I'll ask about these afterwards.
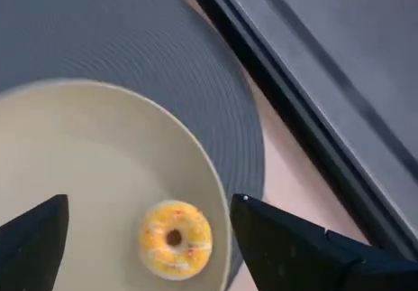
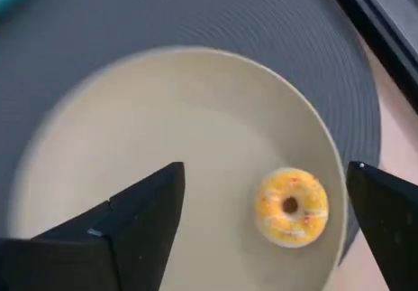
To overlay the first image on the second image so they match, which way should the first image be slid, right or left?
right
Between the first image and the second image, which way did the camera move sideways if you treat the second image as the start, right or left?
right
